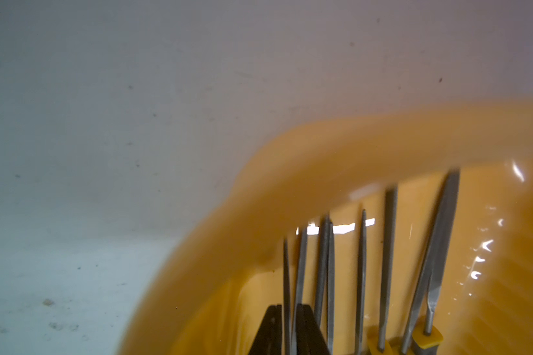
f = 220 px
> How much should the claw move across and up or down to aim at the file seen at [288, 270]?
left: 0.2cm, up: 0.5cm
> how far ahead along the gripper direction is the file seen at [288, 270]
1.9cm
